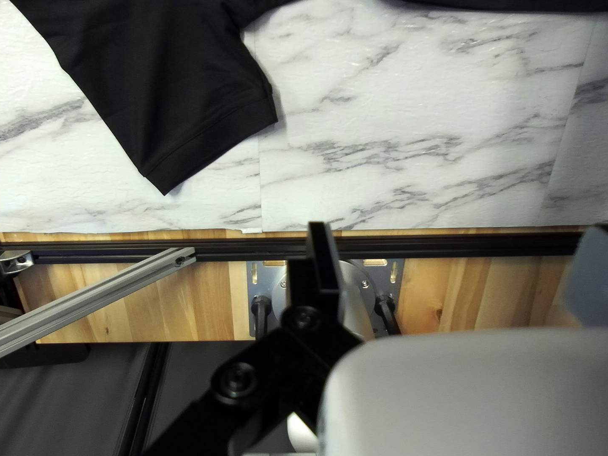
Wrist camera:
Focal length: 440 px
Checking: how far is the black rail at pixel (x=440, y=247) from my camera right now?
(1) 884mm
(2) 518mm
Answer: (2) 518mm
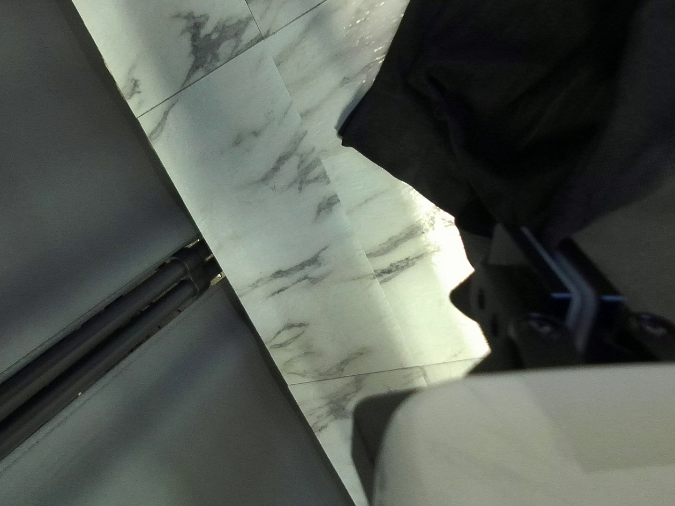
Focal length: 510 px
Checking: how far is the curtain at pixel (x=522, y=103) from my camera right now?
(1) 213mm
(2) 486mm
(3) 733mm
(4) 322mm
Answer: (4) 322mm
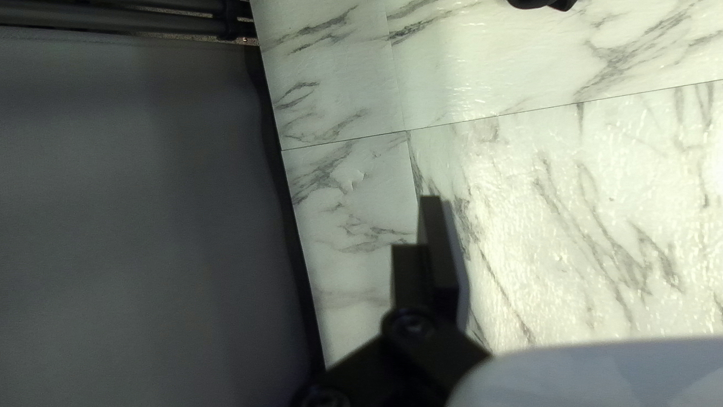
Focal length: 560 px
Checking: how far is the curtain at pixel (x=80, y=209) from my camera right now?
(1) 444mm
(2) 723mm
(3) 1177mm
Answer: (1) 444mm
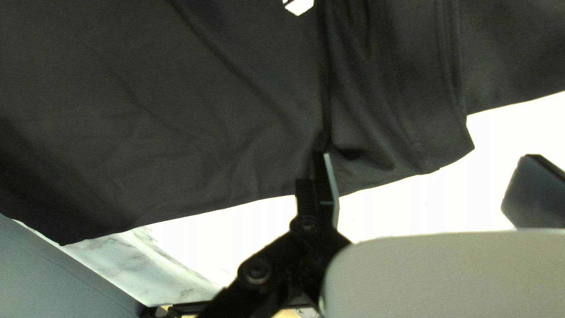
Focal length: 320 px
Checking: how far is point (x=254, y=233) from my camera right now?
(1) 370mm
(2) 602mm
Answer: (1) 370mm
